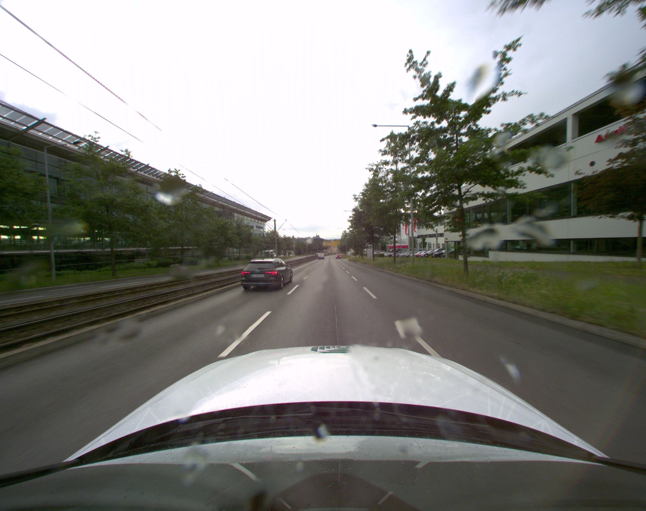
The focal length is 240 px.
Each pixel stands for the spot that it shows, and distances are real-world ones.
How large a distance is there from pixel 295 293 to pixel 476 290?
6.70 m

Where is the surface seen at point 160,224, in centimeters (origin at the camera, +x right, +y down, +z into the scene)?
(-1867, -327, 2710)

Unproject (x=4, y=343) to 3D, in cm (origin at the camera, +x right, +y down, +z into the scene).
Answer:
(-651, 178, 486)

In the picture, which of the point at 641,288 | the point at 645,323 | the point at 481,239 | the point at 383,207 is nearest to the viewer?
the point at 645,323

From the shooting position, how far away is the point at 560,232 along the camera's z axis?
17960 millimetres

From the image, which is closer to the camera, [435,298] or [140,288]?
[435,298]

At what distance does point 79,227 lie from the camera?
21235 mm

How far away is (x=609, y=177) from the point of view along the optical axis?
34.8ft

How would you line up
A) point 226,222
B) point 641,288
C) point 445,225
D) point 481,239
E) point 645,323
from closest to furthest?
point 645,323
point 641,288
point 445,225
point 481,239
point 226,222

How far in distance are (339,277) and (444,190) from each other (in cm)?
856

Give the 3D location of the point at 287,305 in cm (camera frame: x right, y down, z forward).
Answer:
(-123, 157, 749)

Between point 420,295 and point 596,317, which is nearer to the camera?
point 596,317

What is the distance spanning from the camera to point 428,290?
32.7 feet

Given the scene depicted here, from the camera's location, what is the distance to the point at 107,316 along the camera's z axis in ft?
20.5

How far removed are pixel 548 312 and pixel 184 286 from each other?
1503 centimetres

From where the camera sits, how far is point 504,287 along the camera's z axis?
7617 mm

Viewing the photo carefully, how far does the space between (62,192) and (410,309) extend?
32.2 m

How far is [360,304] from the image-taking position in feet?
24.4

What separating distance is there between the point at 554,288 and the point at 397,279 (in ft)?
25.9

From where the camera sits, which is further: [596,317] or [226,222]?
[226,222]

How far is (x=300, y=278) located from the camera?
15.7 meters

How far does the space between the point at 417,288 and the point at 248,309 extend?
7.14 metres

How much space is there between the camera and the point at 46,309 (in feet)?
25.9
